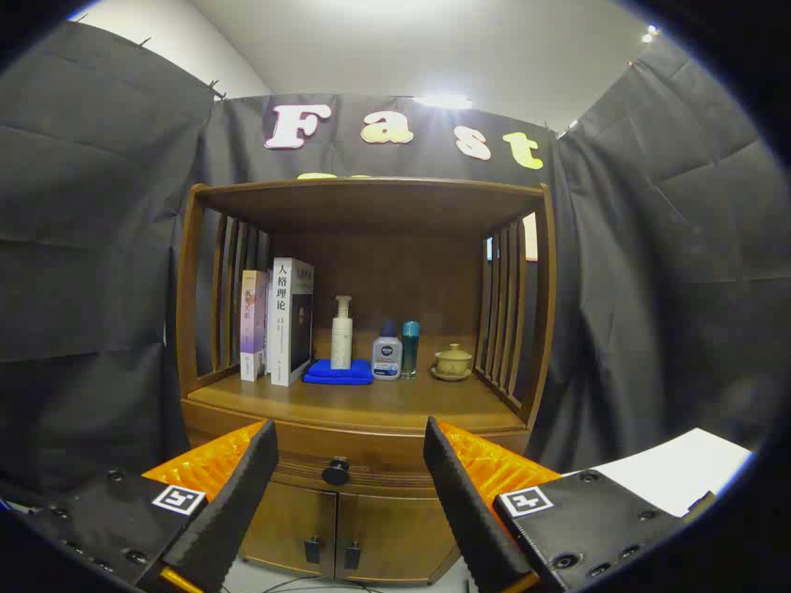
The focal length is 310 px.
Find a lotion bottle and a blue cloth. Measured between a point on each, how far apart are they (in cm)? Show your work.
Lotion bottle: at (340, 324), depth ≈ 64.2 cm
Blue cloth: at (320, 376), depth ≈ 57.6 cm
Difference across the image ≈ 11.6 cm
Depth difference = 64.2 - 57.6 = 6.6 cm
Straight-line distance = √(difference across the image² + depth difference²) = √(11.6² + 6.6²) = 13.3 cm
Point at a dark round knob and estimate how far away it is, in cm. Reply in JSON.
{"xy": [337, 470], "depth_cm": 34.8}
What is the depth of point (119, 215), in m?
0.79
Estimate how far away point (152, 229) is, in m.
0.91
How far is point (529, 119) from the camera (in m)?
1.34
